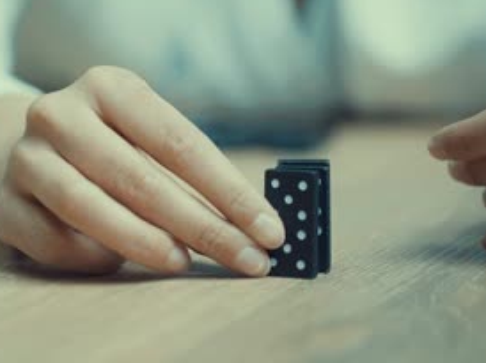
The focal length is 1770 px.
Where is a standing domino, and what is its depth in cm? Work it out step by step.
Location: (300, 216)
Edge pixels: (298, 160), (304, 277)
Size in pixels = sqrt((304 - 298)^2 + (277 - 160)^2) = 117 px
True size ≈ 4.8 cm
Depth = focal length * true size / size in pixels = 1770 * 4.8 / 117 = 72.6 cm
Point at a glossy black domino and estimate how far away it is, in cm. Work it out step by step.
Location: (323, 204)
Edge pixels: (309, 160), (330, 270)
Size in pixels = sqrt((330 - 309)^2 + (270 - 160)^2) = 112 px
True size ≈ 4.7 cm
Depth = focal length * true size / size in pixels = 1770 * 4.7 / 112 = 74.3 cm
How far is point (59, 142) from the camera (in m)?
0.764
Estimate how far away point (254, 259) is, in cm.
73.7
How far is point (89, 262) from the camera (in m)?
0.758
